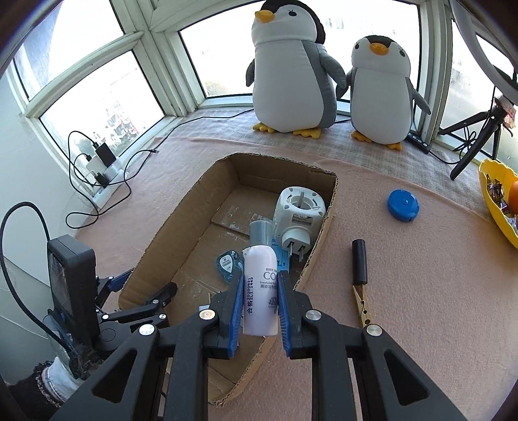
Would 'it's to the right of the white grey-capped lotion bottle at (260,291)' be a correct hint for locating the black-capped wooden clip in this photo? yes
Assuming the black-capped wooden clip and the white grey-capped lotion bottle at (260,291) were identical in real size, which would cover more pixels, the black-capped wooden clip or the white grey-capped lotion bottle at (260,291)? the white grey-capped lotion bottle
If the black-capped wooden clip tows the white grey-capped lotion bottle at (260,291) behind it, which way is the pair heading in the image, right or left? right
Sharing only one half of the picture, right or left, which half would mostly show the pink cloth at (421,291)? right
